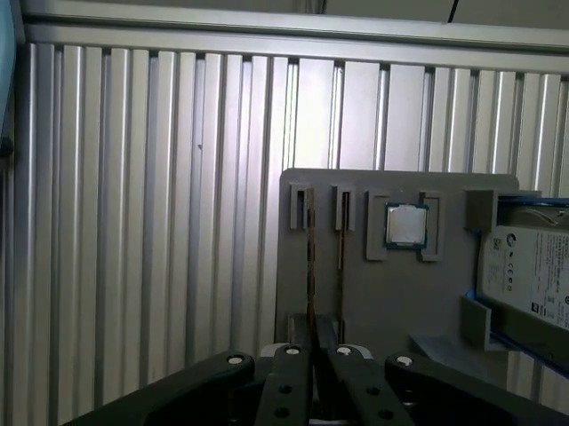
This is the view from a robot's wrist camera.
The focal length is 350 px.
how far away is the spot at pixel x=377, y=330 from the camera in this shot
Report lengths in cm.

30.4 cm

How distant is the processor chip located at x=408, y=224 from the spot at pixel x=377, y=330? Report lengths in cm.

9.6 cm

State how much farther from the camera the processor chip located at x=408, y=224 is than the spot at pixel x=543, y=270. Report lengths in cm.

6.0 cm

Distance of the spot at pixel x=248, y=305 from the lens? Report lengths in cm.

30.5 cm

